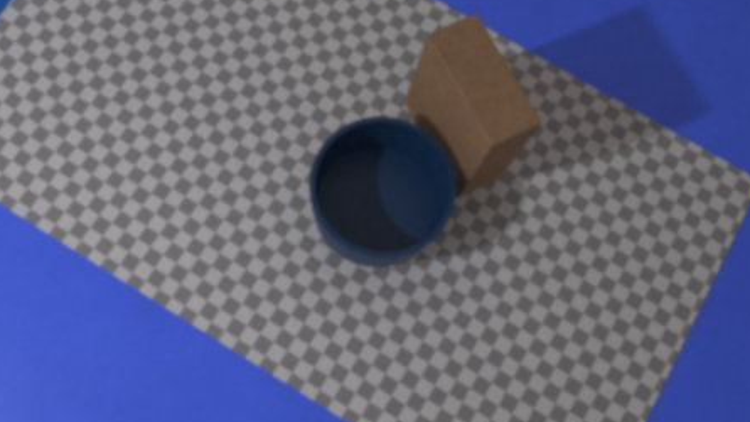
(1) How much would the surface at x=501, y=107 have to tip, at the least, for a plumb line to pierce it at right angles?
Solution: 0°
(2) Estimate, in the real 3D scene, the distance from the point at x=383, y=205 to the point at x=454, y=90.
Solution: 13.3 centimeters
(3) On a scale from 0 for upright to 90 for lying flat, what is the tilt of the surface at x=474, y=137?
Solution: 0°
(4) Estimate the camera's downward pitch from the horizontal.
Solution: 74°
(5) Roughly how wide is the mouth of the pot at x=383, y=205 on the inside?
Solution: 10.5 centimeters
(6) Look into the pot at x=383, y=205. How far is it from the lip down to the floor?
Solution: 5.0 centimeters
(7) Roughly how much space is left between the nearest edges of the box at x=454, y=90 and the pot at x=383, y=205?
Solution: 0.8 centimeters
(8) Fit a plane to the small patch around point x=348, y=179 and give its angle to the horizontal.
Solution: 0°
